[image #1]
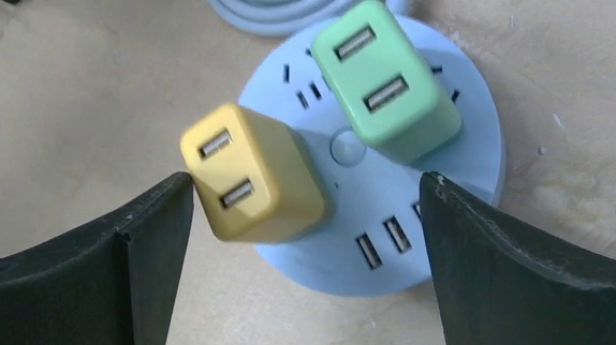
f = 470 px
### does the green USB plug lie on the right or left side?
right

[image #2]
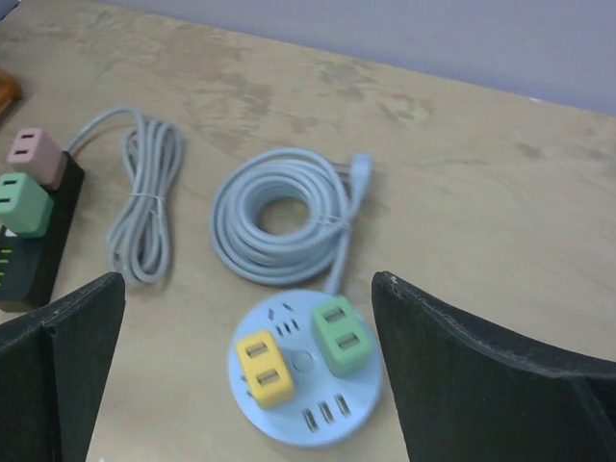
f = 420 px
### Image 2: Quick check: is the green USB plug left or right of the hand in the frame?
left

